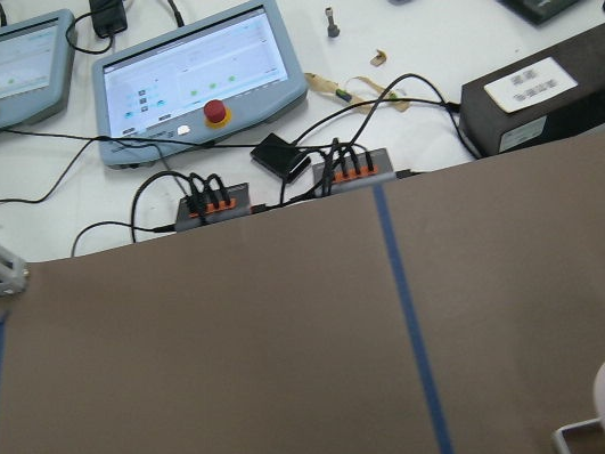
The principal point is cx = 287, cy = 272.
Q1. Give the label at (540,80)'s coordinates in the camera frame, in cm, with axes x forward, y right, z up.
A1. (56.2, 27.1, 20.5)

